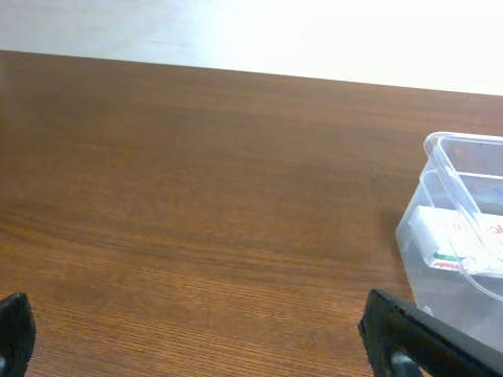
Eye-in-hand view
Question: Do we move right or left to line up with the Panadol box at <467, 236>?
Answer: right

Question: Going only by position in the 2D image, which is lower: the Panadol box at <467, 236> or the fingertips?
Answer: the fingertips

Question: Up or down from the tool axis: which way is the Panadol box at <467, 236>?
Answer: down

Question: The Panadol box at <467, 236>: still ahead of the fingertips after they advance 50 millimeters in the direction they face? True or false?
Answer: true

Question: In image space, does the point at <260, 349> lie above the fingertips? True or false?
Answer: false

